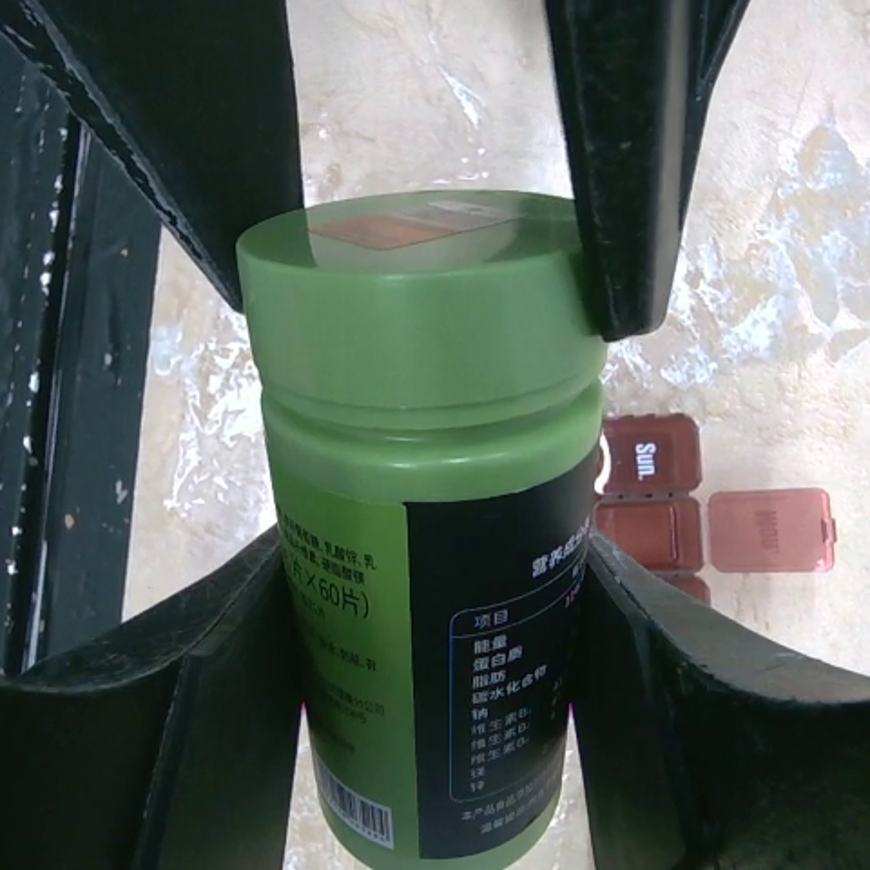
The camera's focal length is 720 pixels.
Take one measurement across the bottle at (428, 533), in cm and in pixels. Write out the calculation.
True size ≈ 4.5 cm
Edge pixels: (283, 555), (589, 509)
Size in pixels = √((589 - 283)² + (555 - 509)²) = 309 px
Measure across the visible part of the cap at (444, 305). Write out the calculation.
True size ≈ 4.0 cm
Edge pixels: (251, 335), (584, 285)
Size in pixels = √((584 - 251)² + (335 - 285)²) = 337 px
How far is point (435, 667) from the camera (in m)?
0.10
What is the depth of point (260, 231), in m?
0.09
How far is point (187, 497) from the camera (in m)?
0.27
